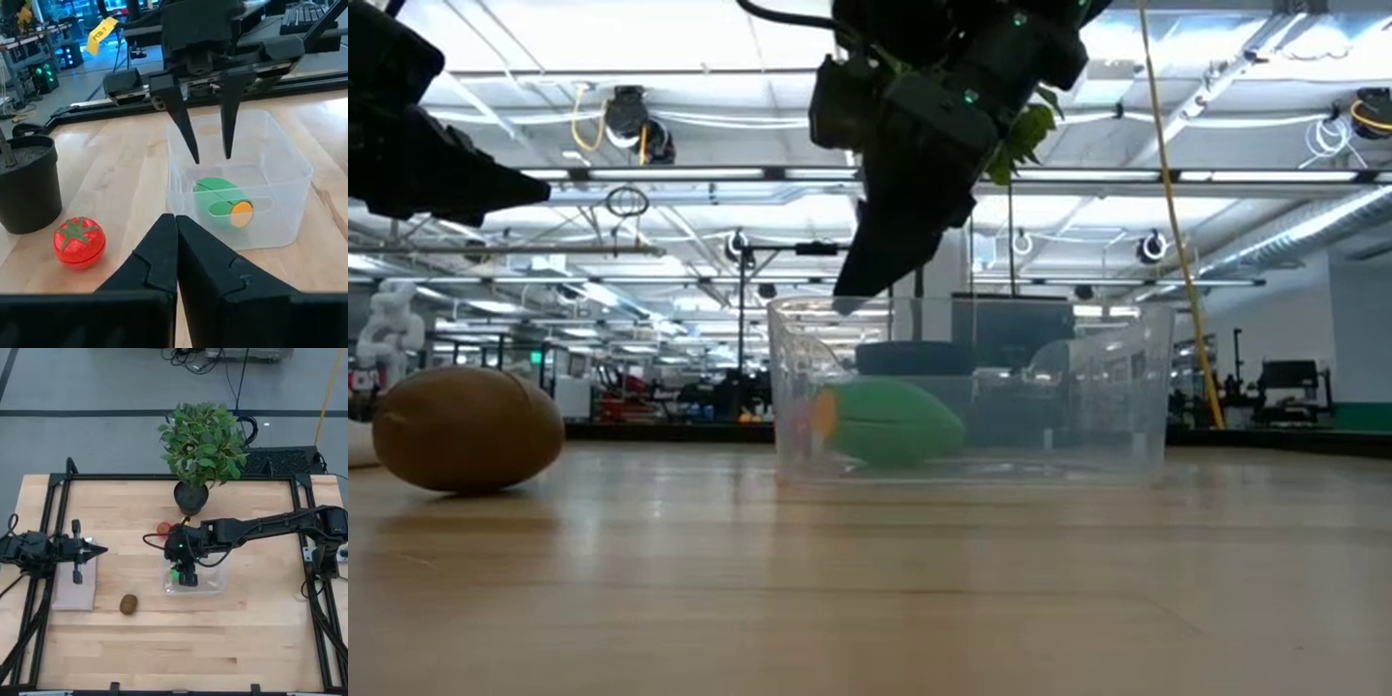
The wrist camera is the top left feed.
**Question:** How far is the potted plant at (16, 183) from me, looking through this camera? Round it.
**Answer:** about 35 cm

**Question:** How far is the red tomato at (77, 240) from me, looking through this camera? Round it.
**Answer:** about 31 cm

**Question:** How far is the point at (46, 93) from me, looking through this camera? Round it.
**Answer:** about 449 cm

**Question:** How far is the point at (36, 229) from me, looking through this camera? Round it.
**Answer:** about 40 cm

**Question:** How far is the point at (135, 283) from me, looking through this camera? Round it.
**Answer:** about 6 cm

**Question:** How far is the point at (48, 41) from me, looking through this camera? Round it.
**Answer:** about 449 cm

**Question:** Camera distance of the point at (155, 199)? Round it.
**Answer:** about 43 cm

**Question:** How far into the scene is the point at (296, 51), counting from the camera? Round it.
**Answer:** about 28 cm

